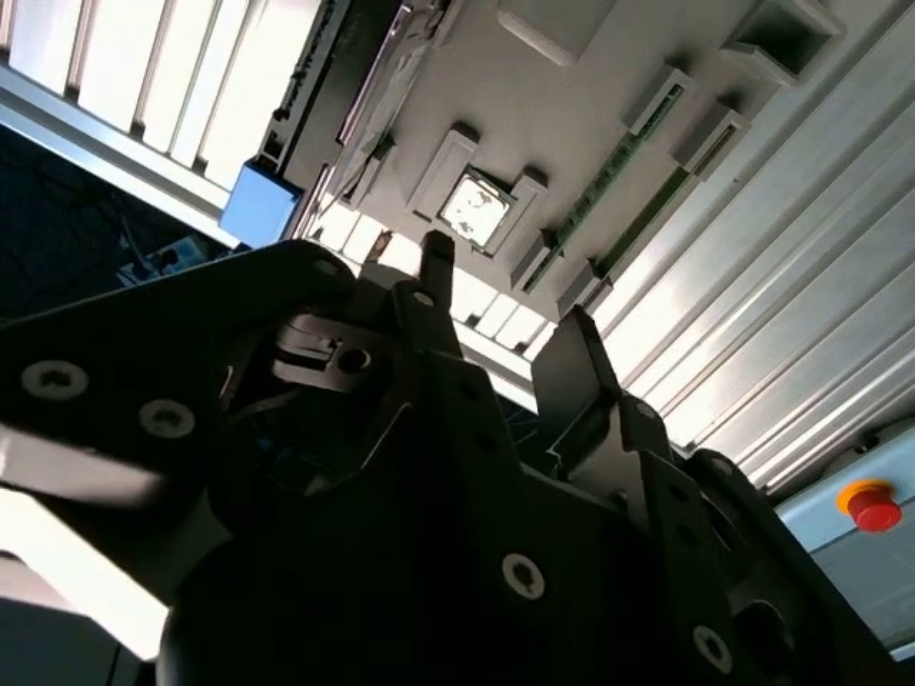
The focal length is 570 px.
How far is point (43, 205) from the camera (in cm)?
125.5
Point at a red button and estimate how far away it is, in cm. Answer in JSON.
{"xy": [875, 513], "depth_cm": 38.4}
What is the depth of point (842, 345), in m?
0.38
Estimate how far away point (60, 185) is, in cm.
123.1
